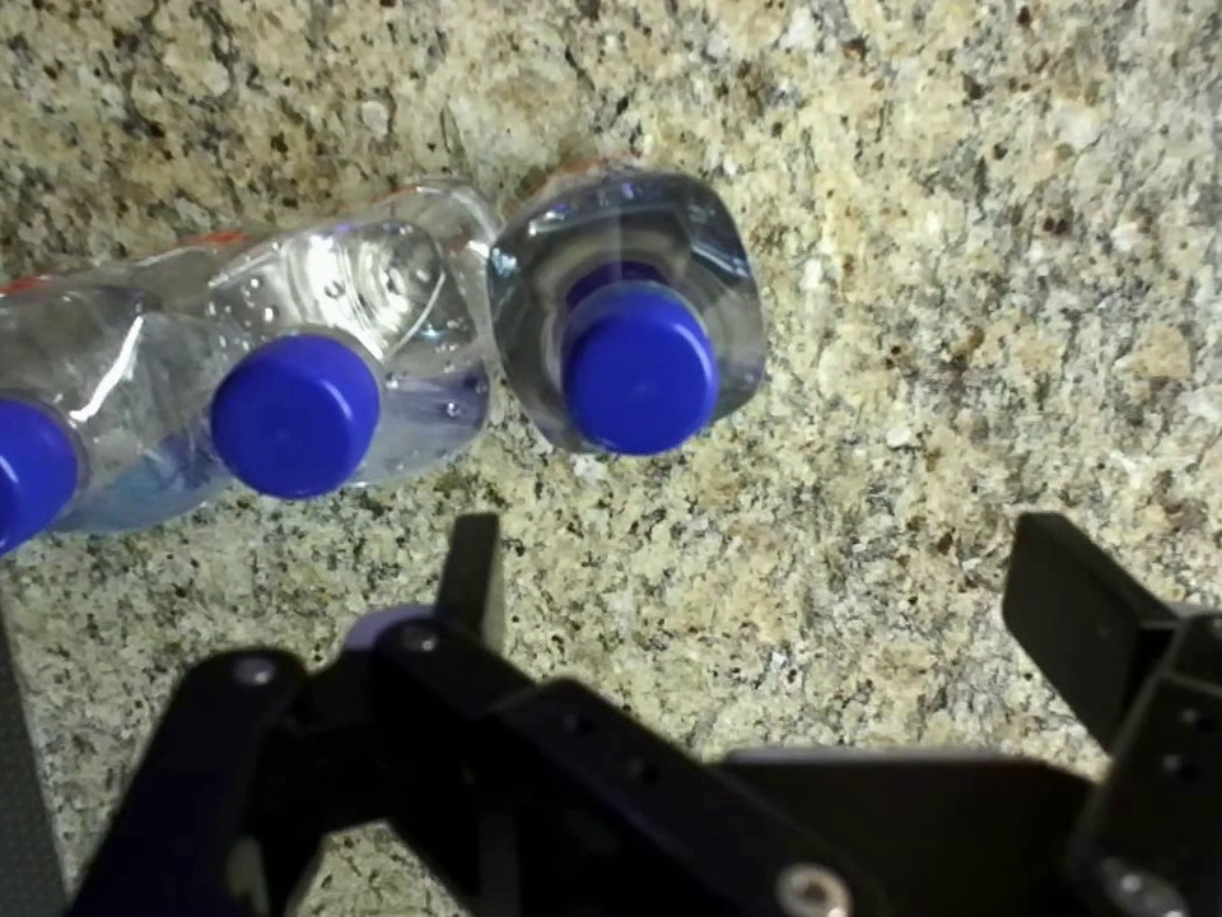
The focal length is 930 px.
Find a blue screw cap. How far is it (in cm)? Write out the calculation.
Location: (295, 405)
Edges: (244, 481), (351, 348)
Apparent size = sqrt((351 - 244)^2 + (481 - 348)^2) = 171 px
Actual size ≈ 3.3 cm
Depth = focal length * actual size / apparent size = 930 * 3.3 / 171 = 17.9 cm
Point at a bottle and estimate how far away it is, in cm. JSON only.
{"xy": [578, 339], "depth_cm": 17.3}
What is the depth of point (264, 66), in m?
0.322
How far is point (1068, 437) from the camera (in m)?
0.368
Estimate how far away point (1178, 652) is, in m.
0.112
